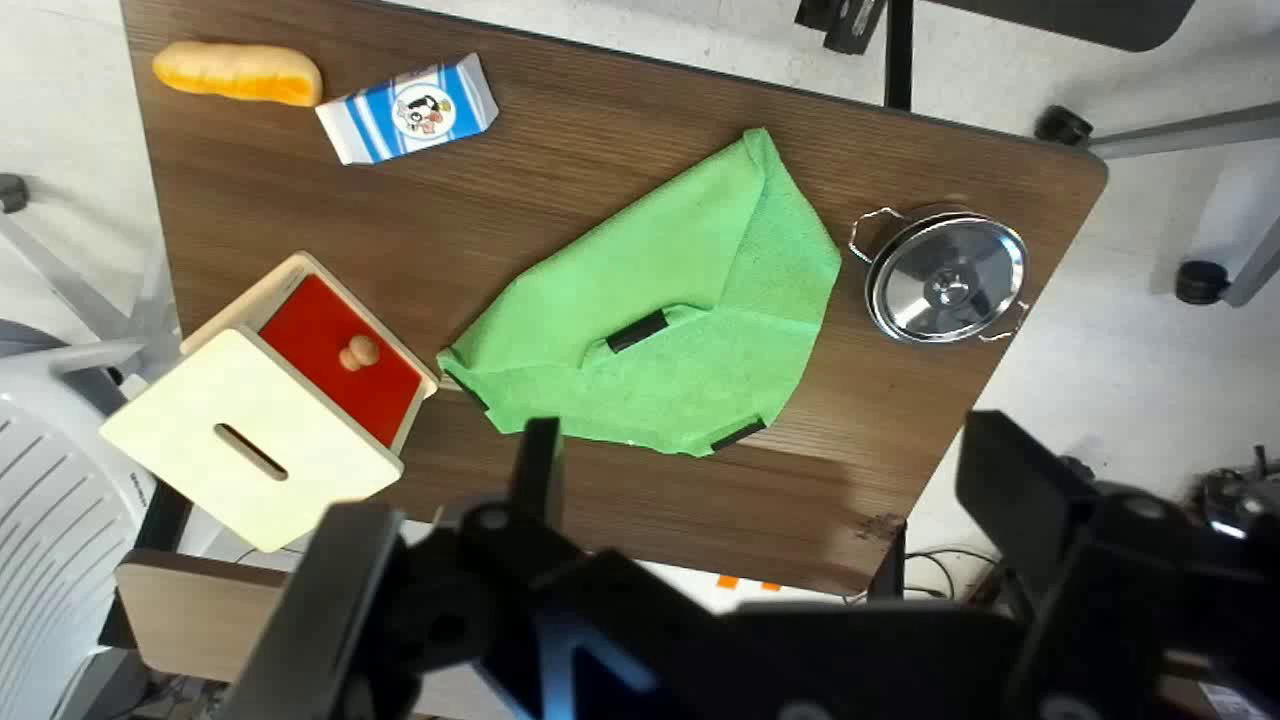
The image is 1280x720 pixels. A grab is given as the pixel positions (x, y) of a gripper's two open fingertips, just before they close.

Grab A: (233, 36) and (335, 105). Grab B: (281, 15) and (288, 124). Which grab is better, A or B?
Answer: B

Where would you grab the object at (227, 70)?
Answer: [[238, 23], [252, 107]]

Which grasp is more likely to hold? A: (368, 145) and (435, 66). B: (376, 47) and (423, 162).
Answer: B

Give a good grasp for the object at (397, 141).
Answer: [[387, 55], [431, 151]]

